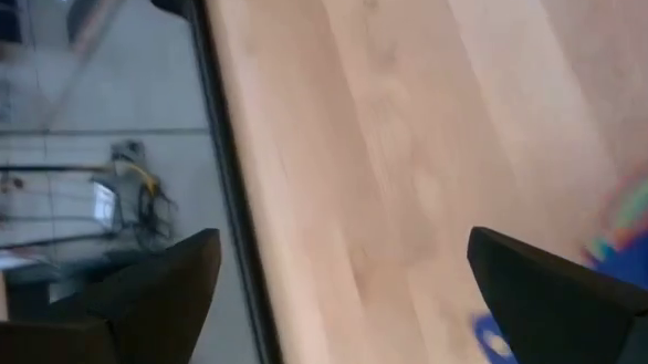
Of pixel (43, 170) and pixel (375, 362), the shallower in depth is pixel (375, 362).
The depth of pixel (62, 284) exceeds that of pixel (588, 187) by 1948 millimeters.
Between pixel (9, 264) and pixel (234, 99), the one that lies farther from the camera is pixel (9, 264).
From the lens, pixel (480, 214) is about 233 millimeters away.
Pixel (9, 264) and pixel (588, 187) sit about 3104 millimeters from each other.
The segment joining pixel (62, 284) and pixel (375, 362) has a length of 2526 millimeters.
